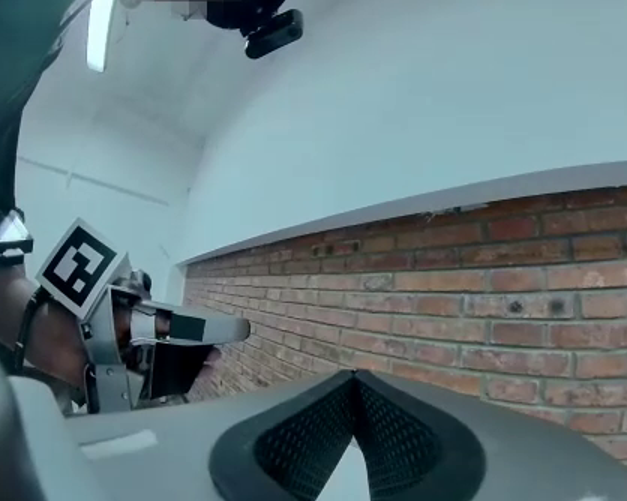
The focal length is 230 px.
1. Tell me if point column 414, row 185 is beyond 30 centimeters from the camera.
Yes.
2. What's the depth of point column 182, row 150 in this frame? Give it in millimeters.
2859 millimeters.
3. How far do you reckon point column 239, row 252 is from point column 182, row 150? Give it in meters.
2.407 meters.
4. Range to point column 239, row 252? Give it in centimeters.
141.3 centimeters.
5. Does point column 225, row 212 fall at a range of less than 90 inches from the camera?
Yes.
